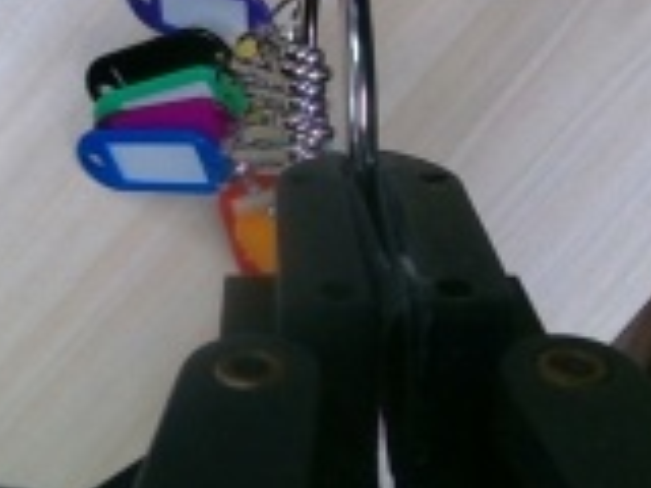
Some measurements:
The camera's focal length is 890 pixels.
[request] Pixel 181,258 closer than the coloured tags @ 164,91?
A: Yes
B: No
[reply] B
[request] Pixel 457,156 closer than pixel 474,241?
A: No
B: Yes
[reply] A
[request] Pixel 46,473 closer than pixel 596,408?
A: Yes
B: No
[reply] B
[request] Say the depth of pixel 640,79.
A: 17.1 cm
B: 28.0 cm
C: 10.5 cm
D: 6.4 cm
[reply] B
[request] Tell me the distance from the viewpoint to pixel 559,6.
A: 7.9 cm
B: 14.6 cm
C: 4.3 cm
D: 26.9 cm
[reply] D
